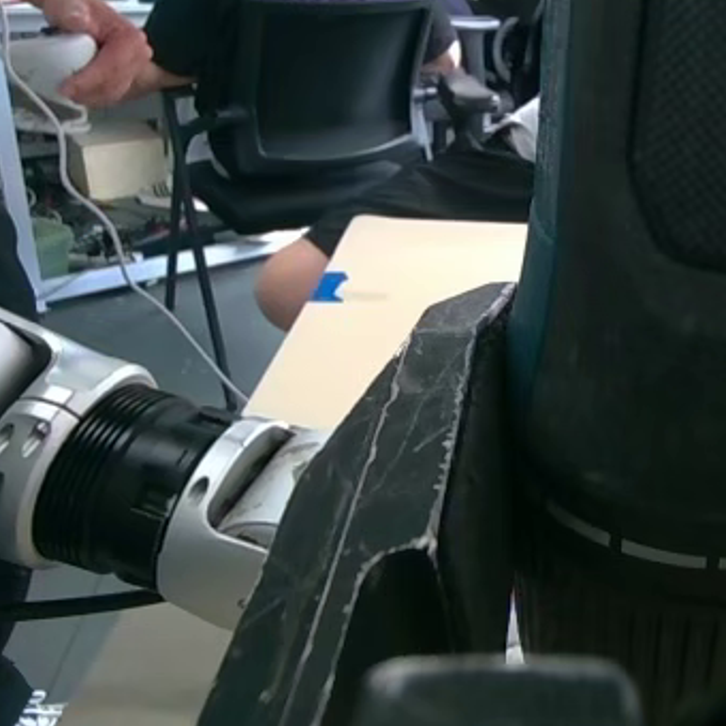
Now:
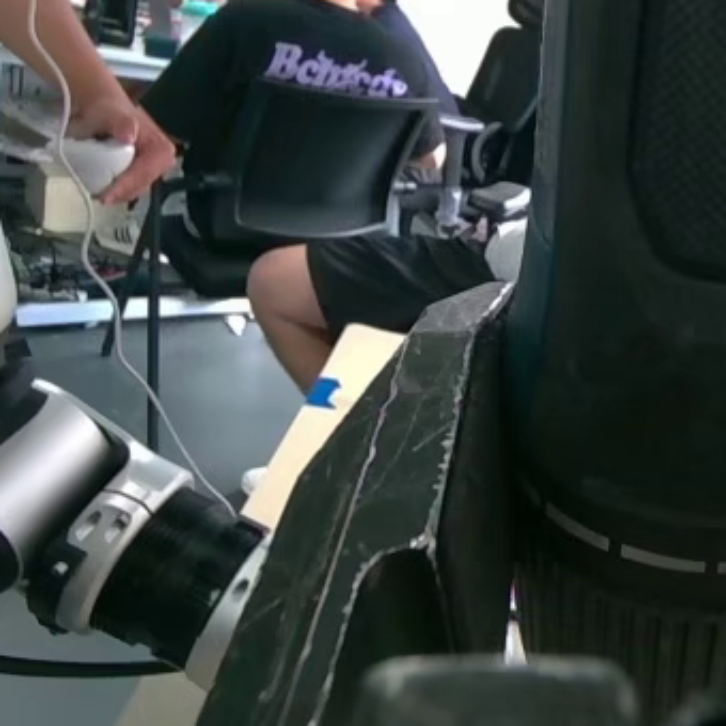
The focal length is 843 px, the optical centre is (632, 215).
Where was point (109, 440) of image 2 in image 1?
[29, 343]
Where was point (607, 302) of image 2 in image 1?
on the gripper
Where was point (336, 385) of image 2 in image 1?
[343, 278]
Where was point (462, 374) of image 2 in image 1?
on the gripper
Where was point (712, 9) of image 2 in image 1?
on the gripper
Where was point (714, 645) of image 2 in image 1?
on the gripper
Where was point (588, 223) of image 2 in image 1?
on the gripper
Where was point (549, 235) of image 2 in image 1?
on the gripper
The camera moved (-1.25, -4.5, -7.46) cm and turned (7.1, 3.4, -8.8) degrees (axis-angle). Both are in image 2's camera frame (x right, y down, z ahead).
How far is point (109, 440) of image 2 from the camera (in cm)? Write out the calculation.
Match in image 1: (29, 343)
Lens distortion: too large to triangulate
Estimated depth ≈ 33.5 cm
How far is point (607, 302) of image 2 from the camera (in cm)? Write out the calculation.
Match in image 1: it moves with the camera, so can't triangulate
Estimated depth ≈ 6.8 cm
